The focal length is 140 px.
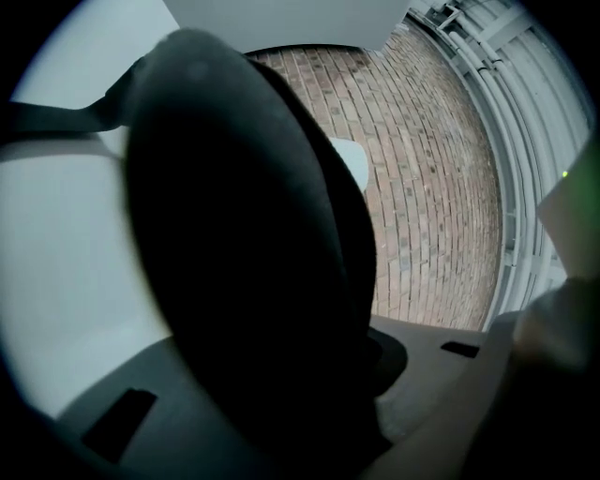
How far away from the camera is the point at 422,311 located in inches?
21.70

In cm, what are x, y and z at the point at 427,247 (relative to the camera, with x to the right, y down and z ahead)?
(56.9, 4.1, 51.0)

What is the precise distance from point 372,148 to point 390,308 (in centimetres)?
68.3

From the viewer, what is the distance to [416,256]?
0.513 metres

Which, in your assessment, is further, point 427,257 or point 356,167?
point 427,257

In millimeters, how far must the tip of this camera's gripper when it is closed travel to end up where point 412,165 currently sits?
687

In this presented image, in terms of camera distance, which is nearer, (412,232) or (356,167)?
(356,167)

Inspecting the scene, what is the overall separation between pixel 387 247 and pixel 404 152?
407 millimetres

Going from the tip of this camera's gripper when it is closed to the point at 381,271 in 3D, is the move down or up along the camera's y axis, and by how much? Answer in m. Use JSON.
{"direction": "down", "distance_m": 0.081}

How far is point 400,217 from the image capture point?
1.615 feet

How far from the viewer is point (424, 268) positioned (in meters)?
0.521

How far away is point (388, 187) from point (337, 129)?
29.3cm

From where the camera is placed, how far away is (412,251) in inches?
20.09

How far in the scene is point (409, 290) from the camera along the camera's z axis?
0.532 metres

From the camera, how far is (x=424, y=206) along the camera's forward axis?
488 mm

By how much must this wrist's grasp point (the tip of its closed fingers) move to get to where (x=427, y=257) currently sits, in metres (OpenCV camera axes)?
(0.571, 0.035, 0.406)

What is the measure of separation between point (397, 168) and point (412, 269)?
0.432 meters

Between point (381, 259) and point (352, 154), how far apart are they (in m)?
0.408

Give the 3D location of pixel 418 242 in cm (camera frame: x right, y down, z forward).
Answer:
(50.5, 1.9, 50.6)

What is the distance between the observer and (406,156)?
46.2 cm

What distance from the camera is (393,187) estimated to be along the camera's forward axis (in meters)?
0.477

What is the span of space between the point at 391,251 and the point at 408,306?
31.2 centimetres

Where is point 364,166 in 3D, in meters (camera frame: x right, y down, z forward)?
(0.145, -0.164, 0.288)
